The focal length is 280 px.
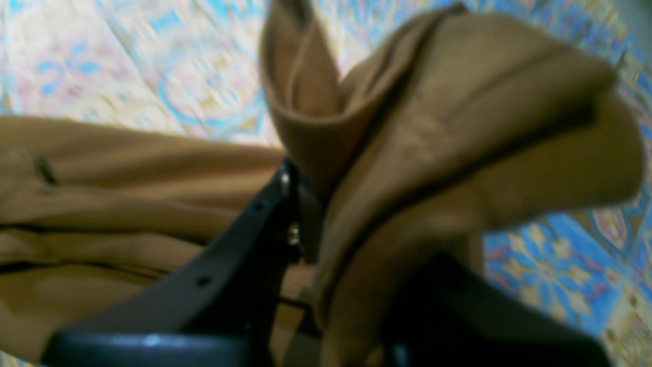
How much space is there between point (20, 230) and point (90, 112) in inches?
3.97

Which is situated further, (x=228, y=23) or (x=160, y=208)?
(x=228, y=23)

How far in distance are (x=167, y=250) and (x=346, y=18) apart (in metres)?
0.256

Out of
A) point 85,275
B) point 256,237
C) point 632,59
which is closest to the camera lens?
point 256,237

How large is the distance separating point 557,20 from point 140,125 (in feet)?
1.388

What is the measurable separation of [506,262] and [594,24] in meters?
0.315

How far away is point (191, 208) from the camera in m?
0.151

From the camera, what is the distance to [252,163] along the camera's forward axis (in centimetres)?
16.8

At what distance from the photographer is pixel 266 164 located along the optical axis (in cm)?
16.9

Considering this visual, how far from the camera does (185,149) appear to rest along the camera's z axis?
167 millimetres

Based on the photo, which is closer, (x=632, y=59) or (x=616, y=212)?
(x=616, y=212)

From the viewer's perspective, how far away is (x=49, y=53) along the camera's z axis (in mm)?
222

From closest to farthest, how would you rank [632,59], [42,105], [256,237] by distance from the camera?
[256,237]
[42,105]
[632,59]

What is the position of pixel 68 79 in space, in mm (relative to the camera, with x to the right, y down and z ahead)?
(-198, -81, 214)

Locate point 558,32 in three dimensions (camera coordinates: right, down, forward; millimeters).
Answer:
(249, -161, 292)

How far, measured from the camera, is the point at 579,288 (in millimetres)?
182

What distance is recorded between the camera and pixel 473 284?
61 mm

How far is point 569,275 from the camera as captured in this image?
185mm

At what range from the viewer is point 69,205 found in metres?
0.143

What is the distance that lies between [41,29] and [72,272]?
0.229 meters

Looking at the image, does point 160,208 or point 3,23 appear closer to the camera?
point 160,208

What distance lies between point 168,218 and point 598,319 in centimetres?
26.8

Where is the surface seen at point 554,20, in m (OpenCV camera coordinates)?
(0.251, -0.178, 0.300)
